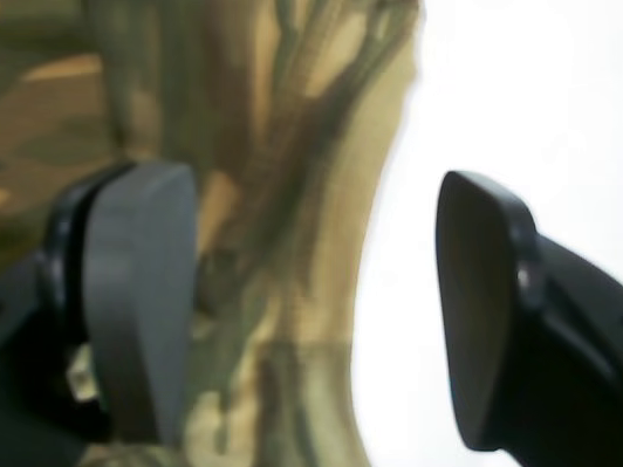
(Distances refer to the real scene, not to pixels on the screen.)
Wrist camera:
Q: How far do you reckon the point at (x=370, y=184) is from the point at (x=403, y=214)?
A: 17 mm
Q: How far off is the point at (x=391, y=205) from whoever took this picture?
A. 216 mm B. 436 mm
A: A.
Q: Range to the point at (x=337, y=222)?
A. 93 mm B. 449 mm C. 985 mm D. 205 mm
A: D.
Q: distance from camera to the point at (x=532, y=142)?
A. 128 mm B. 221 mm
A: B.
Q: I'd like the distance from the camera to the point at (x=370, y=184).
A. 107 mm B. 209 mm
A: B.
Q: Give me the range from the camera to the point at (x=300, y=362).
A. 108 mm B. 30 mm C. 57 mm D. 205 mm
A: D.
